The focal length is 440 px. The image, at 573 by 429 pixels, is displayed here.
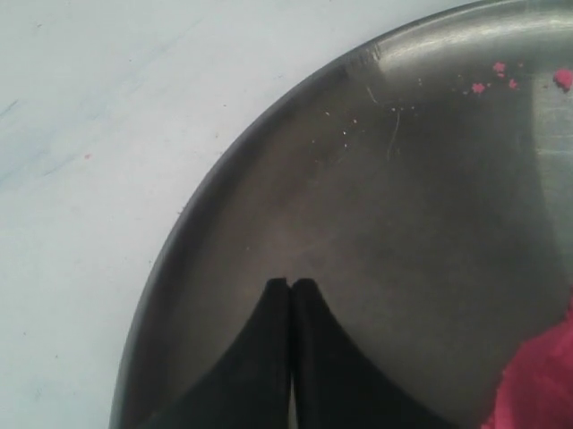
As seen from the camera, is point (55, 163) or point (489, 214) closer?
point (489, 214)

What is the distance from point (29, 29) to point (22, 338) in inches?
7.99

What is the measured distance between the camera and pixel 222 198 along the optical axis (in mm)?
161

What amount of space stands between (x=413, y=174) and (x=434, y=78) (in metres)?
0.042

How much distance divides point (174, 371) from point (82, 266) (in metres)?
0.069

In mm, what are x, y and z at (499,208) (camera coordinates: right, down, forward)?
(70, 4, 145)

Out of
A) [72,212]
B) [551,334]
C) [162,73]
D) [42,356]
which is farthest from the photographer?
[162,73]

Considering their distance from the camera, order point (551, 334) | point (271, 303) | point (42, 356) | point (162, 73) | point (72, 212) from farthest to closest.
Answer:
point (162, 73), point (72, 212), point (42, 356), point (551, 334), point (271, 303)

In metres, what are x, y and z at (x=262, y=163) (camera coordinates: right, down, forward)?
(-0.009, -0.012, 0.167)

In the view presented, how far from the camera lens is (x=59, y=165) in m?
0.213

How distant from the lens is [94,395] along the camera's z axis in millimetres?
154

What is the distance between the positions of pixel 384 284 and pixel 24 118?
0.680 feet

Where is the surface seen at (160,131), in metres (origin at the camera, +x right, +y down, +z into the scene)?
(-0.058, -0.030, 0.207)

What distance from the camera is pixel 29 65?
0.260m

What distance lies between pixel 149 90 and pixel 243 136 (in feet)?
0.269

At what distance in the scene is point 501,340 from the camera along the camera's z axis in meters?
0.126

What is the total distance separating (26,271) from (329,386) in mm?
166

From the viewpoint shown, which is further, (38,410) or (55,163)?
(55,163)

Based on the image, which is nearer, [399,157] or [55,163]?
[399,157]

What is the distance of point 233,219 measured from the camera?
0.525 feet

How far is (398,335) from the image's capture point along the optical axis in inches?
5.27

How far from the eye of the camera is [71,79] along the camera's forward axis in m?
0.243

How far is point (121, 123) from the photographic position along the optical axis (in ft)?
0.709
